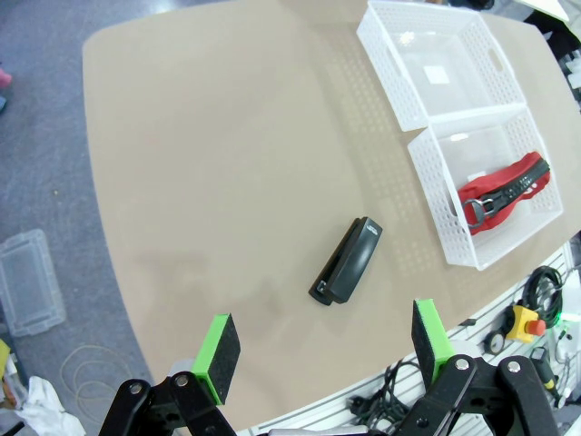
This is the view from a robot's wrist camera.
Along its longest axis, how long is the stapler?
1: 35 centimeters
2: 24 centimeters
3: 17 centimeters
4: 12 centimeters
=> 4
